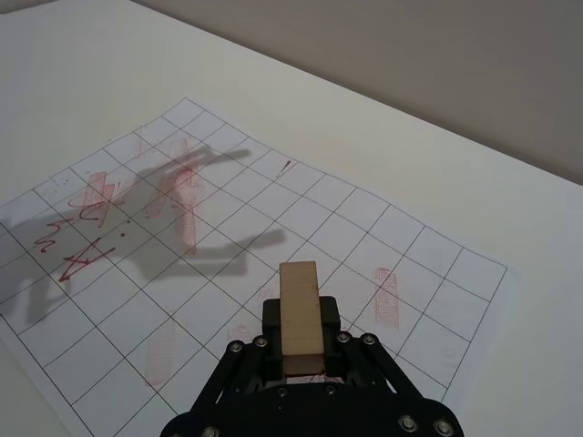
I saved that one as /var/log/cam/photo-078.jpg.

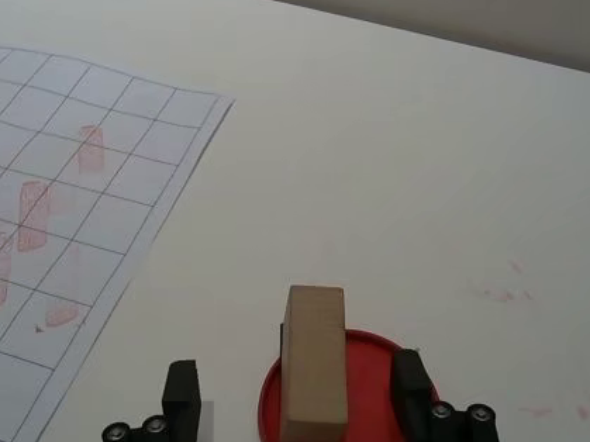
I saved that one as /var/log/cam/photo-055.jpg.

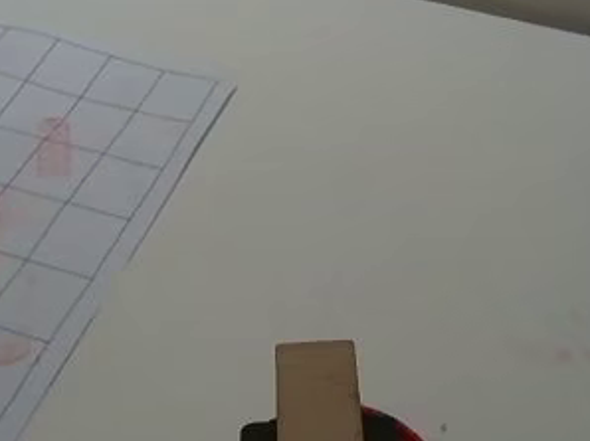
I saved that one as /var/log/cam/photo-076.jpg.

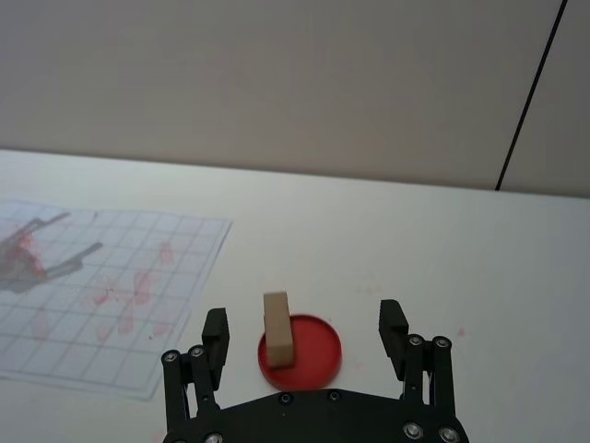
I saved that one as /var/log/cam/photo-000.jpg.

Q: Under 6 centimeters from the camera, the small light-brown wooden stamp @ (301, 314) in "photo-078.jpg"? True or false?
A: false
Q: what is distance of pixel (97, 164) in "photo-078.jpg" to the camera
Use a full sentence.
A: Measured from the camera, pixel (97, 164) in "photo-078.jpg" is 25.9 centimeters away.
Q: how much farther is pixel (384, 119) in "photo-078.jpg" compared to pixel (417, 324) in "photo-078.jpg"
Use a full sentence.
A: Seen from the camera, pixel (384, 119) in "photo-078.jpg" lies further off than pixel (417, 324) in "photo-078.jpg" by about 9.6 centimeters.
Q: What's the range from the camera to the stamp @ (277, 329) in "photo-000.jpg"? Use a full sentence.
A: The z-distance from the camera to the stamp @ (277, 329) in "photo-000.jpg" is 26.0 centimeters.
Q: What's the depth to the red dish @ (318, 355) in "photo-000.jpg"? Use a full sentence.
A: From where the picture was taken, the red dish @ (318, 355) in "photo-000.jpg" is about 27.6 centimeters away.
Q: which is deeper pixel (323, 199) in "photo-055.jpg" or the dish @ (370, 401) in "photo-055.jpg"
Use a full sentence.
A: Ranking pixel (323, 199) in "photo-055.jpg" and the dish @ (370, 401) in "photo-055.jpg" by depth, the farther comes out as pixel (323, 199) in "photo-055.jpg".
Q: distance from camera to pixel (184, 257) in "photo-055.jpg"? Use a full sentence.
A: Measured from the camera, pixel (184, 257) in "photo-055.jpg" is 24.0 centimeters away.
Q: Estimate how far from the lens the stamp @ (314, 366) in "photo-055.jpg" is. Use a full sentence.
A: The stamp @ (314, 366) in "photo-055.jpg" lies at roughly 17.2 centimeters from the camera.
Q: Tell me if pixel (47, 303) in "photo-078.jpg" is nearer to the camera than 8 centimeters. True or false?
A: false
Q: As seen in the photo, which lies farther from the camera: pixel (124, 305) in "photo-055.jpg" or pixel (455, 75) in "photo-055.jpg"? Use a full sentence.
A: Ranking pixel (124, 305) in "photo-055.jpg" and pixel (455, 75) in "photo-055.jpg" by depth, the farther comes out as pixel (455, 75) in "photo-055.jpg".
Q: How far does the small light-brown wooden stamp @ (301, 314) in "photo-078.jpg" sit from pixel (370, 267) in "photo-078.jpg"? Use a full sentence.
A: The real-world distance between pixel (370, 267) in "photo-078.jpg" and the small light-brown wooden stamp @ (301, 314) in "photo-078.jpg" is approximately 6.5 centimeters.
